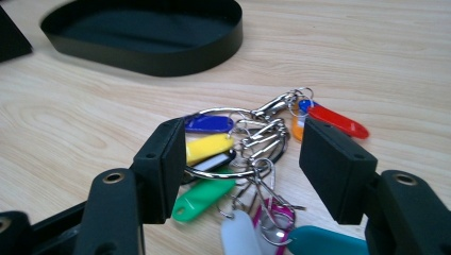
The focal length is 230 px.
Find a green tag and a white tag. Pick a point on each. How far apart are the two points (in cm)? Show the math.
Green tag: at (209, 190), depth ≈ 14.7 cm
White tag: at (239, 243), depth ≈ 12.4 cm
Gap across the image ≈ 2.9 cm
Depth gap = 14.7 - 12.4 = 2.3 cm
Total distance = √(gap across the image² + depth gap²) = √(2.9² + 2.3²) = 3.7 cm
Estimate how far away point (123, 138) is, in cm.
19.6
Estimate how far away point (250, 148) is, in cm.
17.0
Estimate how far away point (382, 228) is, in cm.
6.4
